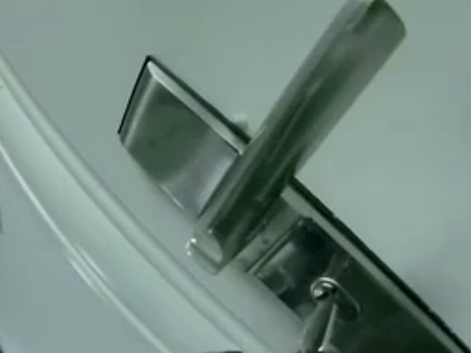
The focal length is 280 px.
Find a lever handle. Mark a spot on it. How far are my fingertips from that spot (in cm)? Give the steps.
Where the fingertips would meet: at (251, 349), depth ≈ 10.7 cm
Lever handle: at (365, 32), depth ≈ 6.8 cm
Forward = object depth − fingertip depth = 6.8 − 10.7 = -3.9 cm
Right of the fingertips ≈ 3.4 cm
Down from the fingertips ≈ -10.6 cm
Total distance = √(forward² + right² + down²) = √((-3.9)² + 3.4² + (-10.6)²) = 11.8 cm
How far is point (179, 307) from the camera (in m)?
0.248
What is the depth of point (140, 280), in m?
0.253
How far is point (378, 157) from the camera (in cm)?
13.6
